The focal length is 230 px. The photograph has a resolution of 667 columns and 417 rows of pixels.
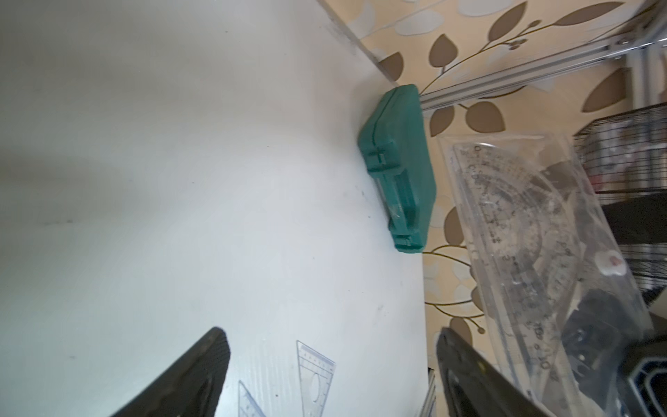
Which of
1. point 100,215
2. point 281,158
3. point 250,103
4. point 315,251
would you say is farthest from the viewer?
point 315,251

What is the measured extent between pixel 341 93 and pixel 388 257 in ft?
0.900

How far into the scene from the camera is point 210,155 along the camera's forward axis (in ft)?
0.547

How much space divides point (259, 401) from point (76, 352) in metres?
0.133

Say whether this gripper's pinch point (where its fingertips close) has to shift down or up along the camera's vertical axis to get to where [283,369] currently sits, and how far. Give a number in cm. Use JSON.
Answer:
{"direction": "down", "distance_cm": 8.9}

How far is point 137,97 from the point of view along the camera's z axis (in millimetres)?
133

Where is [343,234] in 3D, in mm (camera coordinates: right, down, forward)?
(14, 33, 306)

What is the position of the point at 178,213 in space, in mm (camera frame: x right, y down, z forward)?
(-99, 3, 148)

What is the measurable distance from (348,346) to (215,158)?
10.64 inches

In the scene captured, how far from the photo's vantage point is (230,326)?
0.174m

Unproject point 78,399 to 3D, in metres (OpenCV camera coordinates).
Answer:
(-0.121, 0.085, 0.110)

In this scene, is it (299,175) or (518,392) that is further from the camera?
(299,175)

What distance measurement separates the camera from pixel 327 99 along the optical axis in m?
0.288

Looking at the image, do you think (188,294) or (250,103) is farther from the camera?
(250,103)

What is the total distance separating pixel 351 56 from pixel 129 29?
0.278 metres

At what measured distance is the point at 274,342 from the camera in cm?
20.7

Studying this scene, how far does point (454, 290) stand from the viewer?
2.143 ft

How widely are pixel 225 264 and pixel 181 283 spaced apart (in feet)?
0.100

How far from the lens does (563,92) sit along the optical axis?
1.666 feet

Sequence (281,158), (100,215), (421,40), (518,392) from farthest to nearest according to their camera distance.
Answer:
(421,40) > (281,158) > (100,215) > (518,392)

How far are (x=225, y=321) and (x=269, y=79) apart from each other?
19.6 centimetres

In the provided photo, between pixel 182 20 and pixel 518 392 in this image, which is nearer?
pixel 518 392

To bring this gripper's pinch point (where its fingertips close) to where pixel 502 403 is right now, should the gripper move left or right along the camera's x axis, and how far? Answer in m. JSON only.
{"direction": "right", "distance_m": 0.044}

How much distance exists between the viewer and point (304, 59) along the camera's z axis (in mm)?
256

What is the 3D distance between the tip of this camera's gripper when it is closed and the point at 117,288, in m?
0.118

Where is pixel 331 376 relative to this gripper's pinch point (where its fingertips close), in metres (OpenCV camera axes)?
(-0.001, 0.137, 0.180)

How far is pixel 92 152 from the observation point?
117 mm
